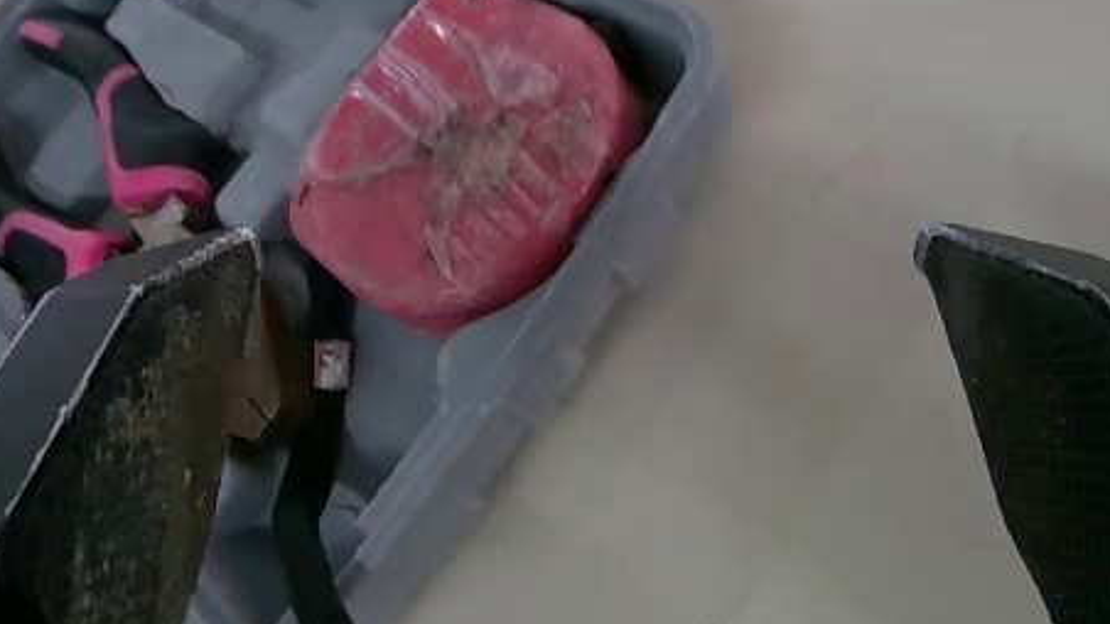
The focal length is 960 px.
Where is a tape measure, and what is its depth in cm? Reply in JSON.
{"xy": [460, 141], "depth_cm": 15.5}
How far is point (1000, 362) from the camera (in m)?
0.09
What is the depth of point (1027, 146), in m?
0.13
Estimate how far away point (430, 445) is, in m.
0.14
